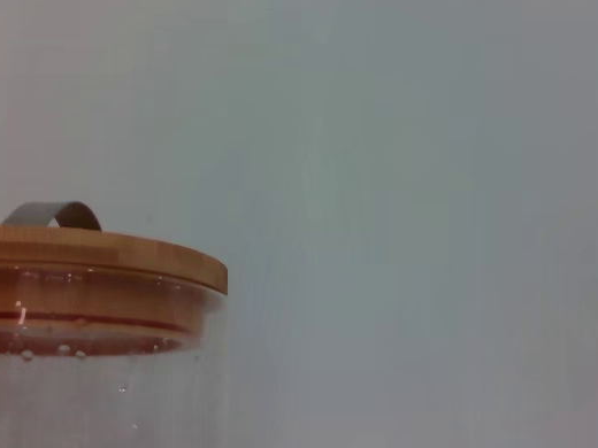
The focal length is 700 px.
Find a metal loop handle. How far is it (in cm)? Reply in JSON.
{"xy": [73, 213], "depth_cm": 32.5}
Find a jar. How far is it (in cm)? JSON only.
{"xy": [79, 333], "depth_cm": 27.6}
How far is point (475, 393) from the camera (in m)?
0.471
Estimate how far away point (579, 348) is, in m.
0.478
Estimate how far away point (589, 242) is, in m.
0.487
